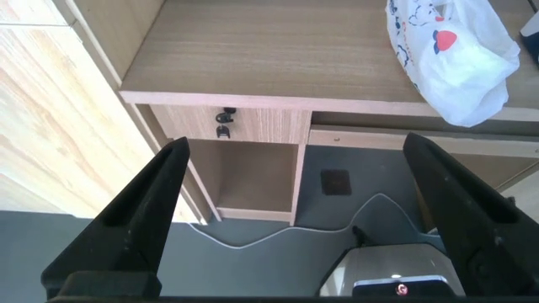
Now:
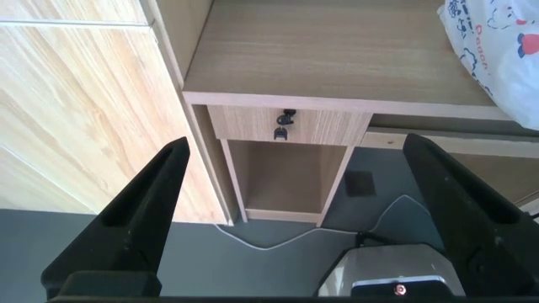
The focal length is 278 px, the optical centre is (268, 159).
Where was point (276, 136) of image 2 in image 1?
[219, 135]
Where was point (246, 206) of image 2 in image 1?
[217, 205]
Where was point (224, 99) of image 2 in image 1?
[161, 98]
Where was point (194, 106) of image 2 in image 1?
[137, 105]
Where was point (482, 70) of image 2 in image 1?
[411, 67]
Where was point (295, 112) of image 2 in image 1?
[235, 110]
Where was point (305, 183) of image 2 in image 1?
[277, 182]
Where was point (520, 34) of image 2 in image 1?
[435, 31]
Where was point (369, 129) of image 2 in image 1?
[312, 126]
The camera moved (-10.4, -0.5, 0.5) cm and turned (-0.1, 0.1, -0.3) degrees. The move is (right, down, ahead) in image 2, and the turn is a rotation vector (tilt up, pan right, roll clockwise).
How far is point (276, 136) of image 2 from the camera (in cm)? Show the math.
In image 1: (219, 135)
Lens distortion: small
Without the rotation = (219, 135) rotated by (0.1, -0.1, 0.3) degrees = (219, 134)
Disparity in x = 219 - 276 = -57 px
Pixels from centre = 219 - 268 = -49 px
Depth = (focal length · move right - pixels from centre · move ahead) / disparity = (278 · (-10.4) - (-49) · 0.5) / (-57) = (-2891.2 - (-24.5)) / (-57) = -2866.7 / (-57) = 50.3 cm
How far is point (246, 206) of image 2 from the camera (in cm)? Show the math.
In image 1: (217, 205)
Lens distortion: small
Without the rotation = (217, 205) rotated by (0.1, -0.1, 0.3) degrees = (216, 204)
Disparity in x = 216 - 246 = -30 px
Pixels from centre = 216 - 268 = -52 px
Depth = (focal length · move right - pixels from centre · move ahead) / disparity = (278 · (-10.4) - (-52) · 0.5) / (-30) = (-2891.2 - (-26)) / (-30) = -2865.2 / (-30) = 95.5 cm
